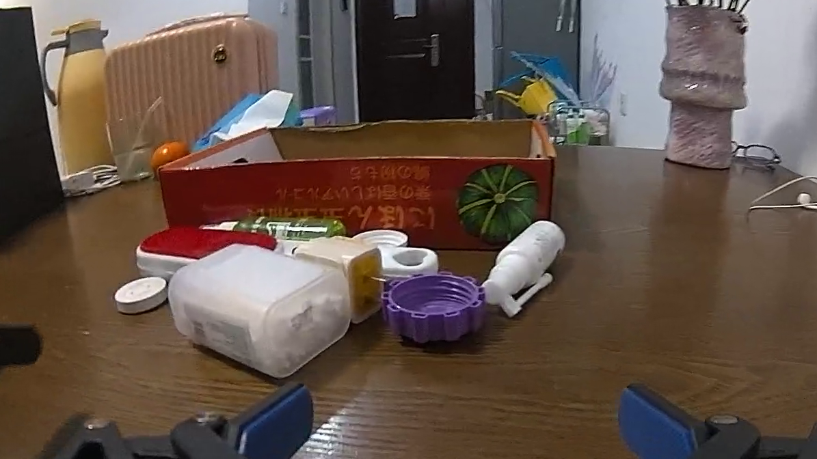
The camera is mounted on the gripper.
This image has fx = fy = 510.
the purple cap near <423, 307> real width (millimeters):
51
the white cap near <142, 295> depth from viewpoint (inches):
11.3
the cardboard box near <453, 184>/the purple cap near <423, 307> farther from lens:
cardboard box
